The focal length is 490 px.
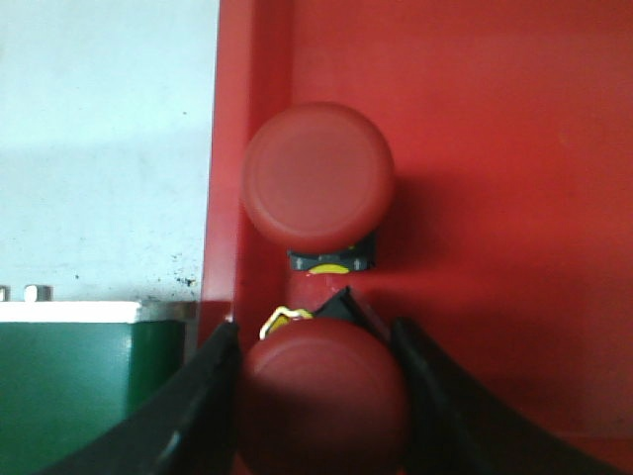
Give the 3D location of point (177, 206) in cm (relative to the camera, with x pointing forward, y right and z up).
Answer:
(20.8, -5.8, 0.8)

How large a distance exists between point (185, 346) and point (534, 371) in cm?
12.1

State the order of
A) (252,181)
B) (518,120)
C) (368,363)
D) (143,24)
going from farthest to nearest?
(143,24)
(518,120)
(252,181)
(368,363)

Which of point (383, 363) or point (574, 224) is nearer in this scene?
point (383, 363)

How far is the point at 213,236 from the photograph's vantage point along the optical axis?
16.9 centimetres

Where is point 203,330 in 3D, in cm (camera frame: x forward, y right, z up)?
(16.2, -3.7, -3.4)

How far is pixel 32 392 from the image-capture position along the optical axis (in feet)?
0.412

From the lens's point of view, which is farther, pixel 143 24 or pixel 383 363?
pixel 143 24

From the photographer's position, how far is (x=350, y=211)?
0.386 feet

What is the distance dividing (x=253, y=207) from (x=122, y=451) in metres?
0.067

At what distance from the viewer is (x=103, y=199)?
0.696ft

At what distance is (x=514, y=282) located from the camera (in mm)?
182

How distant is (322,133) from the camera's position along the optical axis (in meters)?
0.122

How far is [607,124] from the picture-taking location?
19.0 cm

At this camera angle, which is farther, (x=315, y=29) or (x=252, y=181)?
(x=315, y=29)

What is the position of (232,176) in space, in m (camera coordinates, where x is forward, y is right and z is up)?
(0.172, -0.029, 0.017)

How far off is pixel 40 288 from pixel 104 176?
0.084m

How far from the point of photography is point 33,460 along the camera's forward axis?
122 millimetres

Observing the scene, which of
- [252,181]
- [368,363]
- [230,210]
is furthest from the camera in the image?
[230,210]

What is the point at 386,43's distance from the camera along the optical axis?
0.208 m

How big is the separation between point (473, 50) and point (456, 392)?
0.533ft

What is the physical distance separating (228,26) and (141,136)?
64 mm

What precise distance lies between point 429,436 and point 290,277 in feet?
0.371
